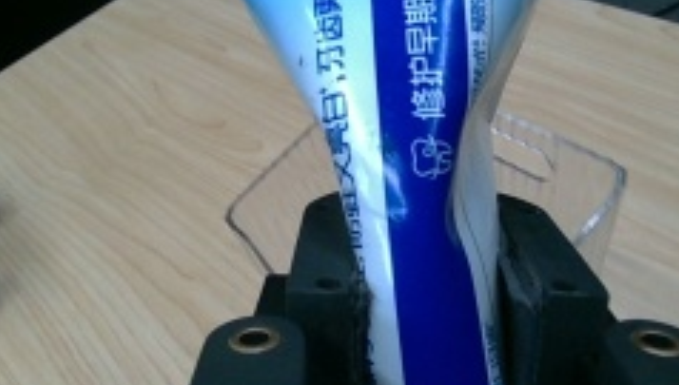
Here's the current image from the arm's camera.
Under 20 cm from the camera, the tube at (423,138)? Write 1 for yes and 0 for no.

1

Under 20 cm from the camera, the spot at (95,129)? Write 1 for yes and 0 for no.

0

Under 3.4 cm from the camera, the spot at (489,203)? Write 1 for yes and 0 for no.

0

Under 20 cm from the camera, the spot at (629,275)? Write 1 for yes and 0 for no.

0

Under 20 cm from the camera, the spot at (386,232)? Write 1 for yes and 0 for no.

1

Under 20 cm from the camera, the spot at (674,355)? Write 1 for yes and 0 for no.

1

